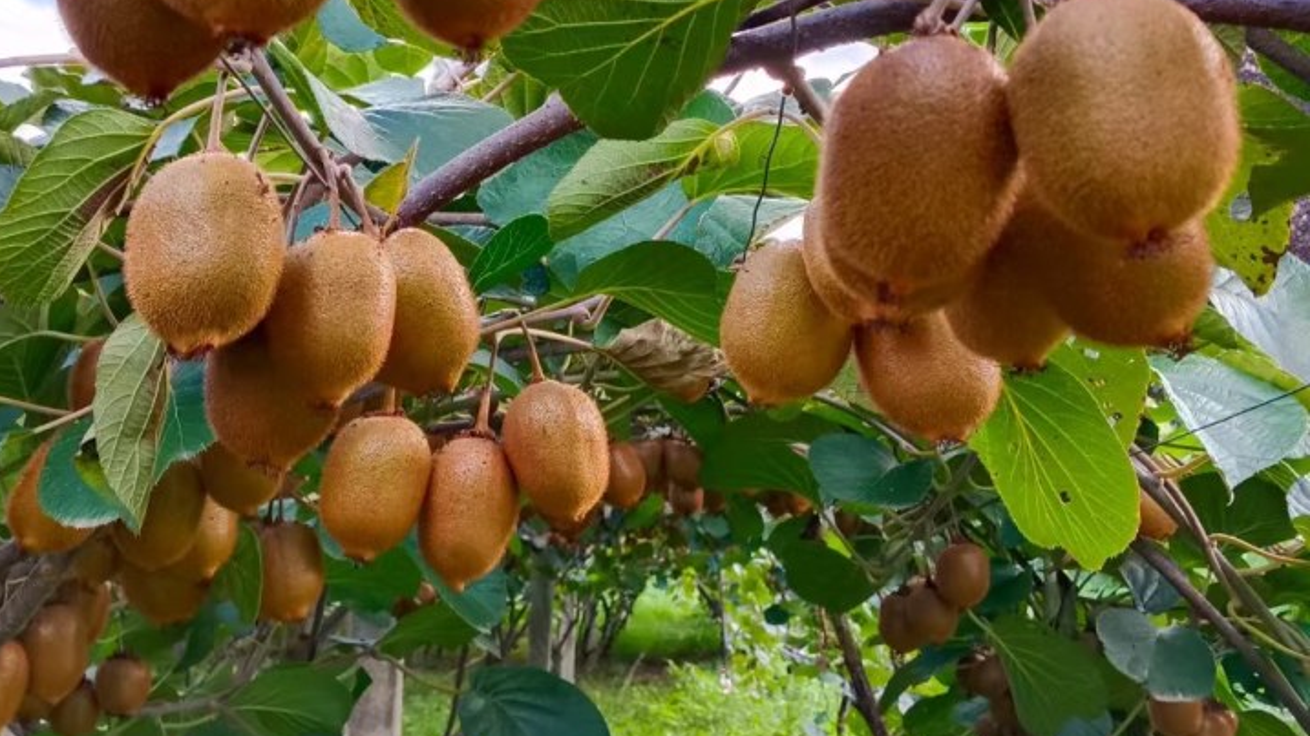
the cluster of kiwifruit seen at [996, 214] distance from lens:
459 mm.
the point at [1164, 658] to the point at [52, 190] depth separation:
373 mm.
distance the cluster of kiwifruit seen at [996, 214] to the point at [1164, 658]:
703 mm.
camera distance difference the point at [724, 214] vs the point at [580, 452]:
202 mm.
